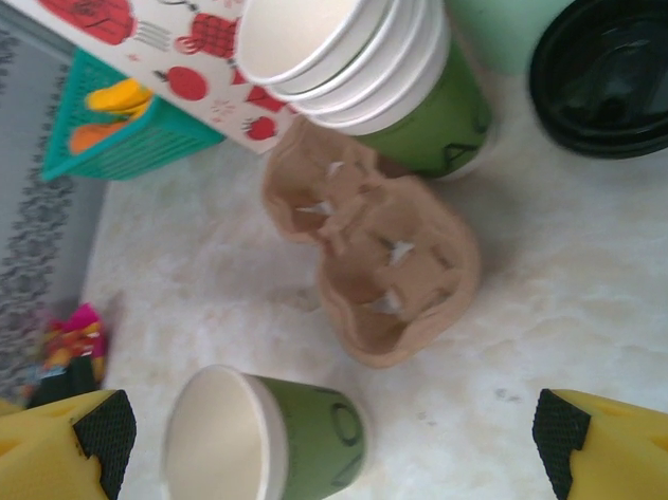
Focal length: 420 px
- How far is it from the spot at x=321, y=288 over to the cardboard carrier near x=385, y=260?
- 5.3 centimetres
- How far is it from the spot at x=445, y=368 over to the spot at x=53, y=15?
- 35.4 centimetres
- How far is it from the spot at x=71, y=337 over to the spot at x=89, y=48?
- 38.8 centimetres
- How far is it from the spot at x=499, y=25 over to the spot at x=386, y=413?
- 25.0 centimetres
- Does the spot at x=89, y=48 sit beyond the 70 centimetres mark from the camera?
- no
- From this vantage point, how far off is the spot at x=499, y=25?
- 24.1 centimetres
